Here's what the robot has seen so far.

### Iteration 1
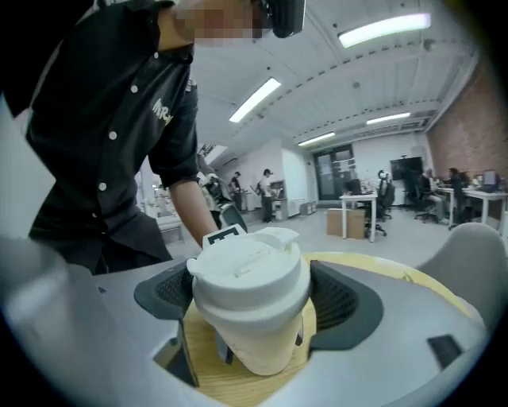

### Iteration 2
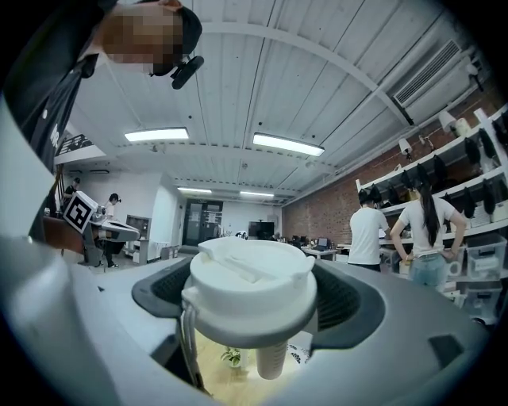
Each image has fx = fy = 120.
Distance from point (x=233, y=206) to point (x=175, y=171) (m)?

Roughly 3.05 meters in a straight line.

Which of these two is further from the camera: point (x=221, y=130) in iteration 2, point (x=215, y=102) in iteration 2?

Point (x=221, y=130) in iteration 2 is deeper.

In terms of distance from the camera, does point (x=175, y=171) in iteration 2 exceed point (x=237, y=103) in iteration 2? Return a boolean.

true

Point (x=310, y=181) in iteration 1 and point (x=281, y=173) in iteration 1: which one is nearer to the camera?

Looks like point (x=281, y=173) in iteration 1.

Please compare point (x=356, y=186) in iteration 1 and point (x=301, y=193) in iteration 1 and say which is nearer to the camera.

It's point (x=356, y=186) in iteration 1.

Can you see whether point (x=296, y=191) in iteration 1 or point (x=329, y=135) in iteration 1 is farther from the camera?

Point (x=296, y=191) in iteration 1 is deeper.

